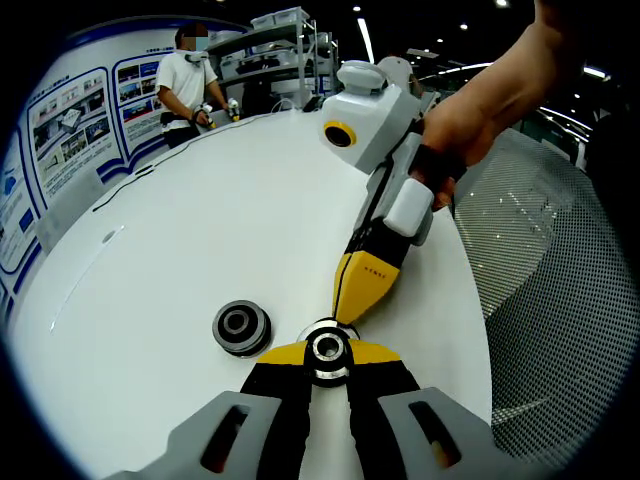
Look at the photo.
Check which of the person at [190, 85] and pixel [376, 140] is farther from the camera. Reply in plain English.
Seen from the camera, of the person at [190, 85] and pixel [376, 140] the further one is the person at [190, 85].

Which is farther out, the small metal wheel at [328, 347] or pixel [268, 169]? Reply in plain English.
Checking the small metal wheel at [328, 347] against pixel [268, 169], the farther from the camera turns out to be pixel [268, 169].

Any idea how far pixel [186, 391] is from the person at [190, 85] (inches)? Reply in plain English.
distance from pixel [186, 391] to the person at [190, 85] is roughly 62.6 inches

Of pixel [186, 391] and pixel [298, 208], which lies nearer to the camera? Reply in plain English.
In the depth comparison of pixel [186, 391] and pixel [298, 208], the closer one is pixel [186, 391].

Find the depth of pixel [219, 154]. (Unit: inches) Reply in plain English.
From the viewpoint of this photo, pixel [219, 154] is 21.0 inches away.

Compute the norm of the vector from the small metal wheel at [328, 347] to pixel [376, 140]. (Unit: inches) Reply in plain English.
Measured in 3D, the distance from the small metal wheel at [328, 347] to pixel [376, 140] is 5.6 inches.

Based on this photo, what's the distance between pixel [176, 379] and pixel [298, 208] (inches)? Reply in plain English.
As the crow flies, pixel [176, 379] to pixel [298, 208] is 9.4 inches.

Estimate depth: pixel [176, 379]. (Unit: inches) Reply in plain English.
The depth of pixel [176, 379] is 4.3 inches.

